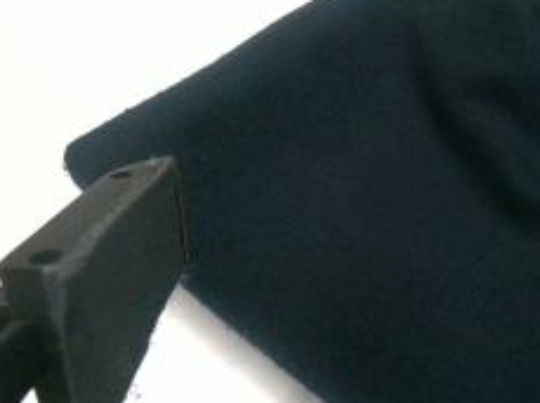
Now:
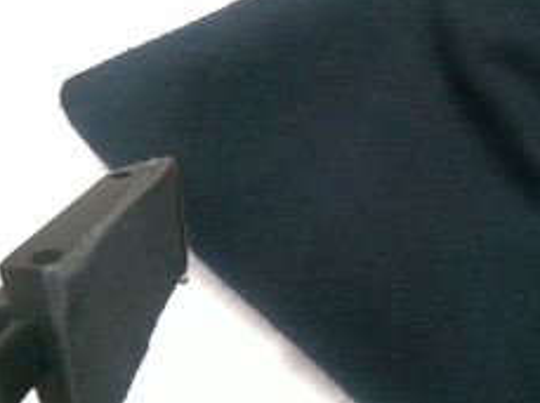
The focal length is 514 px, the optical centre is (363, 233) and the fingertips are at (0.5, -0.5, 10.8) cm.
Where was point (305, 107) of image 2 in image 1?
[296, 153]
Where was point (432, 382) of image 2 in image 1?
out of view
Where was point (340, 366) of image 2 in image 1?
[342, 400]
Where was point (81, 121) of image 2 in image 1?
[84, 181]
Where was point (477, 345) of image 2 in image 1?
[472, 369]
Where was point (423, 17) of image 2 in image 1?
[404, 56]
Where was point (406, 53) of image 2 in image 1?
[390, 92]
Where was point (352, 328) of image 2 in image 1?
[350, 363]
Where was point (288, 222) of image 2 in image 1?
[285, 265]
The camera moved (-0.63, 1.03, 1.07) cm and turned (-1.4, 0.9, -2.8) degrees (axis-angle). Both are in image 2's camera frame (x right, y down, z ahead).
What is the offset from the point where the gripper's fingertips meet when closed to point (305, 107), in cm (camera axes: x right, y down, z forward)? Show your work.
In image 1: (296, 153)
Lens distortion: small
Without the rotation = (296, 153) rotated by (1.4, -0.9, 2.8) degrees = (292, 137)
Shift in y = 137 − 107 = 30 px
Pixels from centre = 137 − 233 = -96 px
Depth = (focal length × move down − pixels from centre × move ahead) / shift = (514 × 1.03 − (-96) × 1.07) / 30 = (529.42 − (-102.72)) / 30 = 632.14 / 30 = 21.1 cm
Right of the camera = (x − centre x) × depth / focal length = (305 − 363) × 21.1 / 514 = -2.4 cm
Down from the camera = (y − centre y) × depth / focal length = (107 − 233) × 21.1 / 514 = -5.2 cm
From the fingertips = (right, down, depth) − fingertips = (-2.4, -5.2, 21.1) − (0.5, -0.5, 10.8) = (-2.9, -4.7, 10.3) cm
Is that point where the fingertips would close? no
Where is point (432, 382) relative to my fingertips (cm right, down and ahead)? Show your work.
In image 1: out of view, so can't triangulate
Estimated depth ≈ 17.2 cm
Right of the camera = (x − centre x) × depth / focal length = (432 − 363) × 17.2 / 514 = 2.3 cm
Down from the camera = (y − centre y) × depth / focal length = (382 − 233) × 17.2 / 514 = 5.0 cm
From the fingertips = (right, down, depth) − fingertips = (2.3, 5.0, 17.2) − (0.5, -0.5, 10.8) = (1.8, 5.5, 6.4) cm
Is that point where the fingertips would close? no
